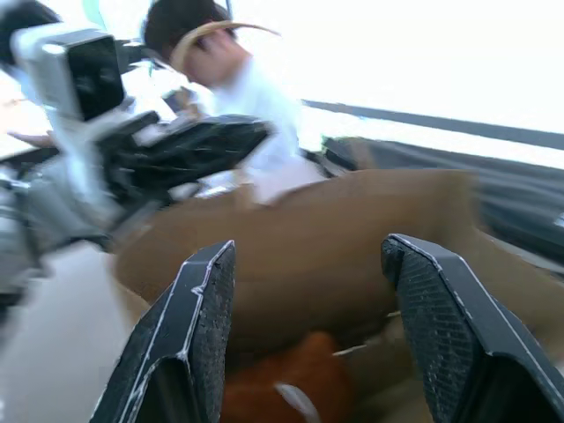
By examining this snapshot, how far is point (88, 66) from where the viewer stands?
0.18 metres

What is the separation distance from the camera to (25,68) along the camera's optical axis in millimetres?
175

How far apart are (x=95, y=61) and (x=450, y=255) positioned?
0.20 m

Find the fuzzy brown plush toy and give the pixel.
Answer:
[295, 389]

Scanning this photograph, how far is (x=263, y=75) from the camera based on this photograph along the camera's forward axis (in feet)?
2.84

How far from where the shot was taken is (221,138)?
18.1cm

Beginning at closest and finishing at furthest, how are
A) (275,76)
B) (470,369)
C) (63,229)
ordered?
(470,369) → (63,229) → (275,76)

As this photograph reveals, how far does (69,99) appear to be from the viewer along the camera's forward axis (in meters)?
0.18

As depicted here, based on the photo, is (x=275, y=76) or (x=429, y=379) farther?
(x=275, y=76)

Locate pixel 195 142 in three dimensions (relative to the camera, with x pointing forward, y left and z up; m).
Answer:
(0.183, 0.044, 0.037)

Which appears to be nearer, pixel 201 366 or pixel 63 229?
pixel 201 366

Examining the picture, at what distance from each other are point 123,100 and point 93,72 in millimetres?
21

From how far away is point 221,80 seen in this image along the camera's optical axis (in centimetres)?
87.2

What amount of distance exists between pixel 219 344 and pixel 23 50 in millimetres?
183

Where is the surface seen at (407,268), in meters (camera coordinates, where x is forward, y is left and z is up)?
(0.089, -0.033, -0.015)

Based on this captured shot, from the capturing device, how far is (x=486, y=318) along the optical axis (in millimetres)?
62

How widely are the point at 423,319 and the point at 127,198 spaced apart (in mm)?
181

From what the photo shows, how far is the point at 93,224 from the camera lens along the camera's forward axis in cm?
25.4
